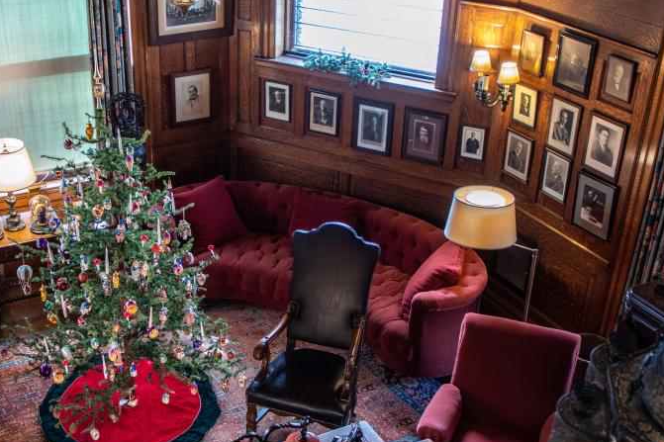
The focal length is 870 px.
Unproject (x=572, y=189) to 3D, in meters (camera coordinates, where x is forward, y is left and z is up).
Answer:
(6.26, -1.65, 0.21)

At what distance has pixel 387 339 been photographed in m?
6.13

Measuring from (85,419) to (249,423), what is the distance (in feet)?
3.84

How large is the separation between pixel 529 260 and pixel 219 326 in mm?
2482

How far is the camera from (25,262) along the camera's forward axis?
6.86 meters

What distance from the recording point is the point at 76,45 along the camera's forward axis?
23.5 feet

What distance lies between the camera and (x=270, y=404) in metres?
5.12

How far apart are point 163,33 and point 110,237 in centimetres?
280

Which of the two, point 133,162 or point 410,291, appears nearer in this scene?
point 133,162

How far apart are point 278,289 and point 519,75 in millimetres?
2366

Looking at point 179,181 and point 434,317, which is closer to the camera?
point 434,317

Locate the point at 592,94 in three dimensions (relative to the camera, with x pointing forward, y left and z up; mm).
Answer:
(6023, -1702, 833)

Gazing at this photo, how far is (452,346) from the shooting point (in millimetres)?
6147

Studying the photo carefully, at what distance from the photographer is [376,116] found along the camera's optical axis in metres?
7.31

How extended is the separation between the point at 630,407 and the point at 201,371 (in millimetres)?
4450

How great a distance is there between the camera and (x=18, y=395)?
580 centimetres

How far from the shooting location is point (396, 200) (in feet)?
24.6

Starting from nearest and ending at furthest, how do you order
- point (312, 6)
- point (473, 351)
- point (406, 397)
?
point (473, 351), point (406, 397), point (312, 6)

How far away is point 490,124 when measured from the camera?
6820 mm

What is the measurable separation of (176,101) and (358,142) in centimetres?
166

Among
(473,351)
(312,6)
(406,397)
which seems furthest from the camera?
(312,6)

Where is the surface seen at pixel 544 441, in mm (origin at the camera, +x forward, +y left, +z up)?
(4796, -1131, -1186)

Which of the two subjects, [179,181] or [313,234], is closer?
[313,234]
